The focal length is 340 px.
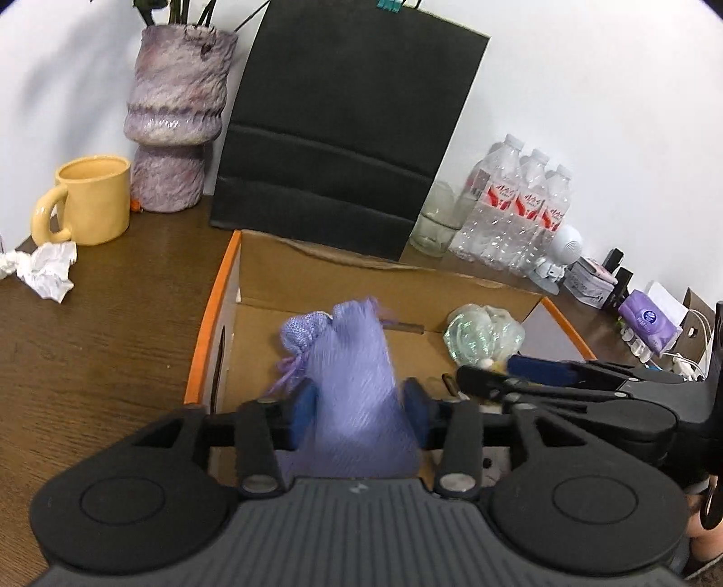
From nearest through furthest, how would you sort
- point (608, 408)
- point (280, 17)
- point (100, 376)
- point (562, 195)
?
1. point (608, 408)
2. point (100, 376)
3. point (280, 17)
4. point (562, 195)

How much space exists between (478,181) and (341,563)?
54.6 centimetres

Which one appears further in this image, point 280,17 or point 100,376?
point 280,17

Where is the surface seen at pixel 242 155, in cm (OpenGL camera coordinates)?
(-13.2, 16.7, -34.1)

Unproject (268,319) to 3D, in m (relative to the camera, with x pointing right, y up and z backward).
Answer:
(-0.078, -0.015, -0.282)

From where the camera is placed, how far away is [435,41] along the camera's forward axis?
0.291m

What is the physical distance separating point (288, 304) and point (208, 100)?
0.260 metres

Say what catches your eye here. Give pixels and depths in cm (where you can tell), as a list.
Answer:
- crumpled tissue [45, 269]
- purple knit pouch [357, 361]
- table [113, 339]: 20.8 cm

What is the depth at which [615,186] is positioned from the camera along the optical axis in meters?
0.539

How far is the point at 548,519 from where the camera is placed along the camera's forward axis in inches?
1.72

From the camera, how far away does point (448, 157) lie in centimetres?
49.4

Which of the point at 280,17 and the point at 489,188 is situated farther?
the point at 489,188

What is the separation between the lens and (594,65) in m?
0.379

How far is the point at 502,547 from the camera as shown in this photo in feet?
0.132

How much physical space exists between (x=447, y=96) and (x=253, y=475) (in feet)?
1.320

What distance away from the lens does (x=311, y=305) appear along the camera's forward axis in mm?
299

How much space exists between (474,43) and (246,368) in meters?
0.412

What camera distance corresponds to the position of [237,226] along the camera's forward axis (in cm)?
38.6
